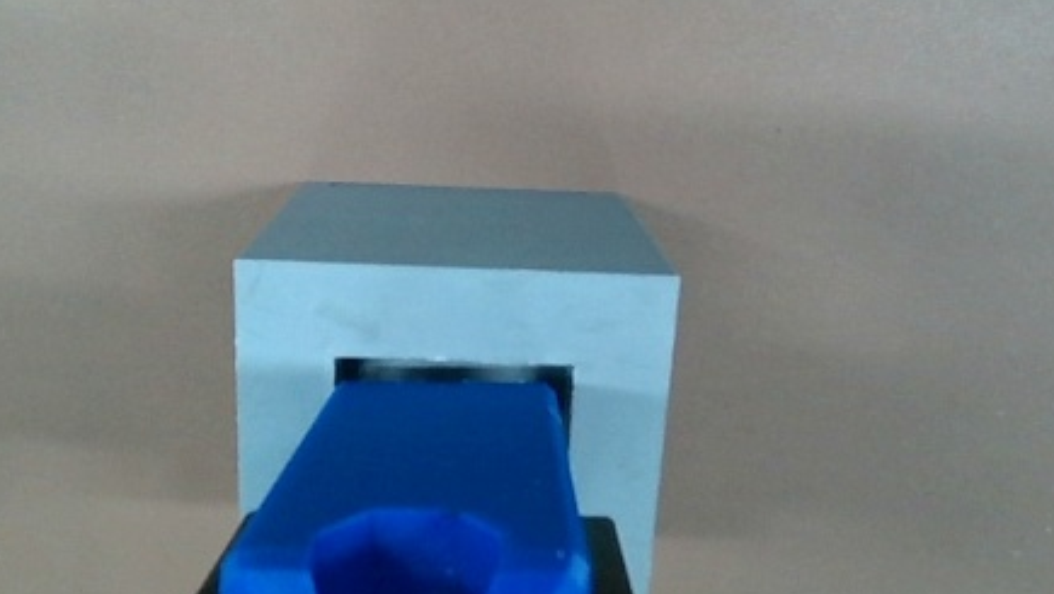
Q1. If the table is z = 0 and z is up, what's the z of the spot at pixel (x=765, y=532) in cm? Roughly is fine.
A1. It's 0 centimetres up.

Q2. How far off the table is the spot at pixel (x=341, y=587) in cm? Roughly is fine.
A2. Its height is 15 centimetres.

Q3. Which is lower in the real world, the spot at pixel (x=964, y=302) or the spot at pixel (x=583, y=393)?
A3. It's the spot at pixel (x=964, y=302).

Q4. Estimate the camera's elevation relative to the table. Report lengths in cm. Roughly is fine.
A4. The camera is at 26 centimetres.

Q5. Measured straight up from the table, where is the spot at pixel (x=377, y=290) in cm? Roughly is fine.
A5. It's 8 centimetres up.

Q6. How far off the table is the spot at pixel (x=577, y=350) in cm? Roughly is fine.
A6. Its height is 8 centimetres.

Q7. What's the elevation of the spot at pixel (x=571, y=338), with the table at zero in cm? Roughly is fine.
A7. It's 8 centimetres up.

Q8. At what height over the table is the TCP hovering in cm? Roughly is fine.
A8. The drop is 12 centimetres.

